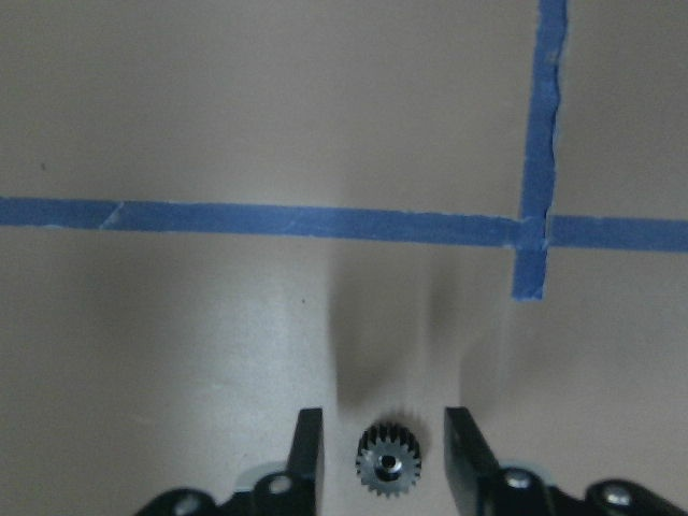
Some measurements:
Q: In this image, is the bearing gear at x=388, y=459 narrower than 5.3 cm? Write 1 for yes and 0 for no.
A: 1
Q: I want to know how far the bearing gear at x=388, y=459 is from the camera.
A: That's 6.6 in.
